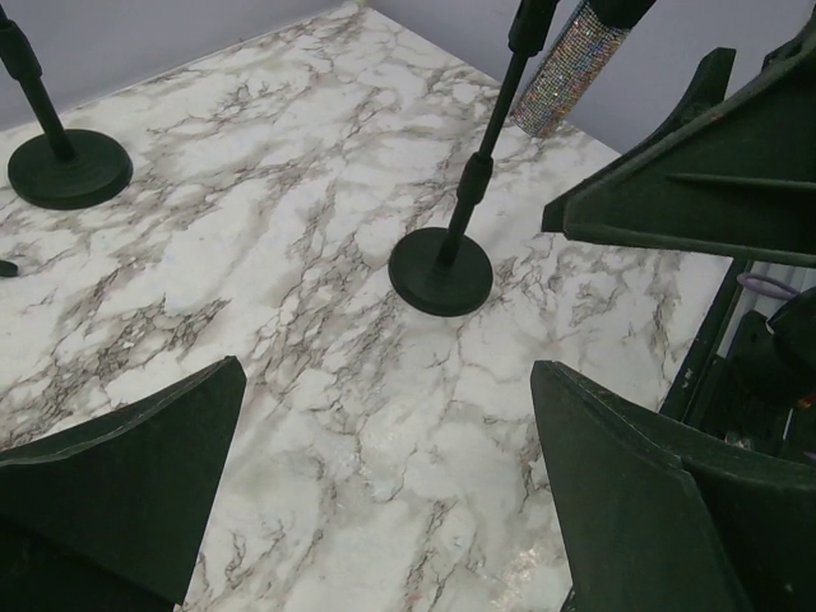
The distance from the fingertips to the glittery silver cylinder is 11.2 in.
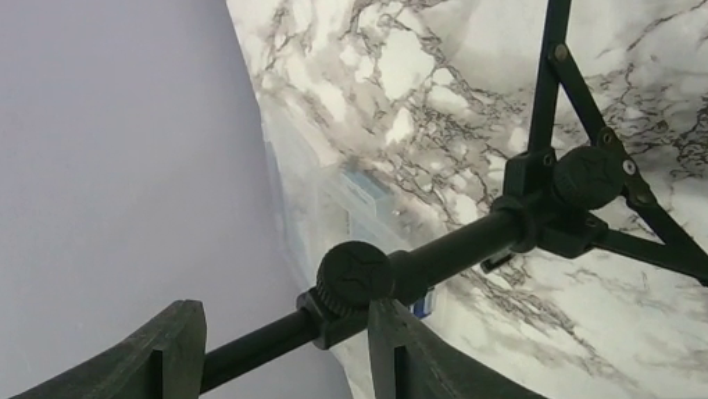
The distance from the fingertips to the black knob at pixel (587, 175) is 4.6 in.
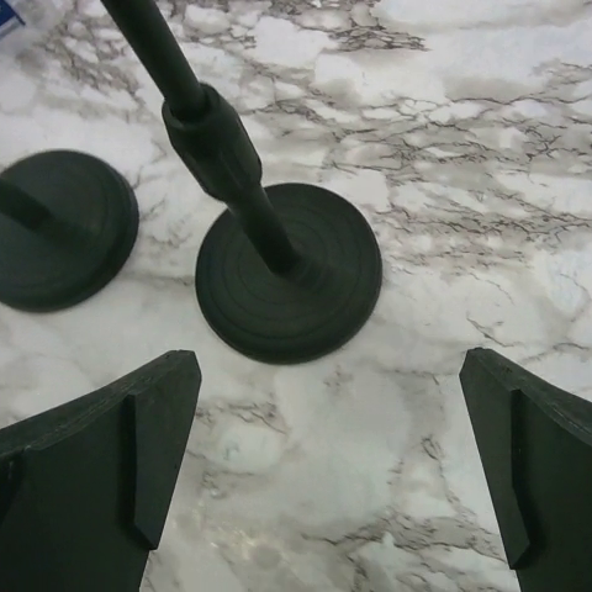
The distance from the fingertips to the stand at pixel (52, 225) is 9.5 in.
